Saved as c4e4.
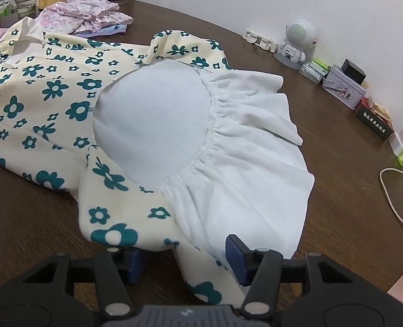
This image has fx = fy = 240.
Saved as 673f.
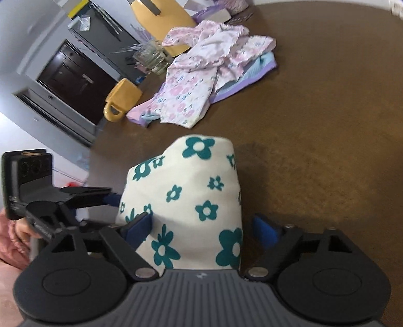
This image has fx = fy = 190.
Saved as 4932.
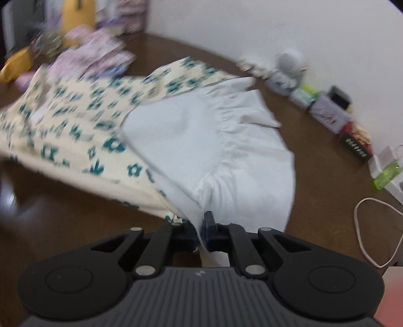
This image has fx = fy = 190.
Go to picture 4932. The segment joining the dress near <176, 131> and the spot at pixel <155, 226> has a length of 6.1 in.
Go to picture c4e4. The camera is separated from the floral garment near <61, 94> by 9.0 in.
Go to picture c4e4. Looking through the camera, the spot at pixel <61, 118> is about 8.3 in away.
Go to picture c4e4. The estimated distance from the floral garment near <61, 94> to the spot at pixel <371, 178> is 18.1 in.
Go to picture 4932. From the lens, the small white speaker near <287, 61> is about 14.9 in away.
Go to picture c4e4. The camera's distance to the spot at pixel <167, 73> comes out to 13.2 in.
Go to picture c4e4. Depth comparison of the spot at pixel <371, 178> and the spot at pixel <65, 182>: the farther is the spot at pixel <371, 178>.
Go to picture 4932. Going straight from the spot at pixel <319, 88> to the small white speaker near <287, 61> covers 5.3 in.
